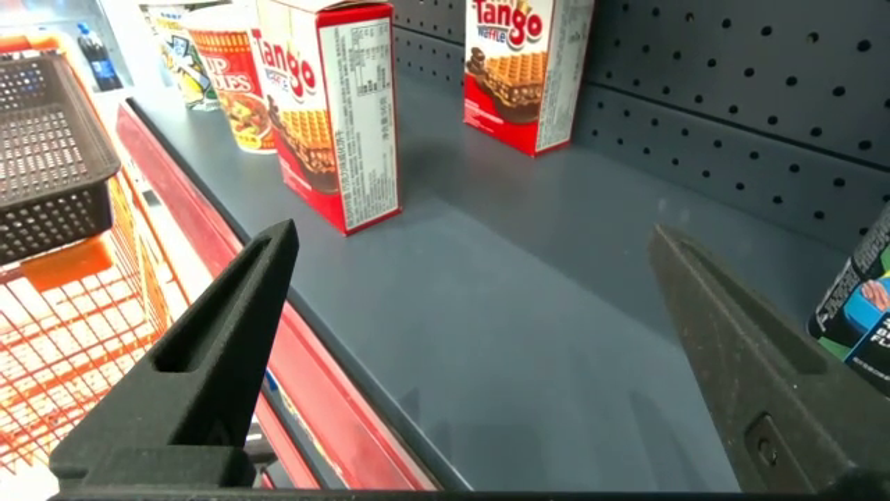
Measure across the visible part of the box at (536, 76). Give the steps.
Physical size ≈ 9.5 cm
Opposite edges: (464, 75), (580, 78)
Size in the image = √((580 - 464)² + (78 - 75)²) = 116 px
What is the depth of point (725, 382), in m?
0.09
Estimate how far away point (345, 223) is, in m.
0.28
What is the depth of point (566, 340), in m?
0.22
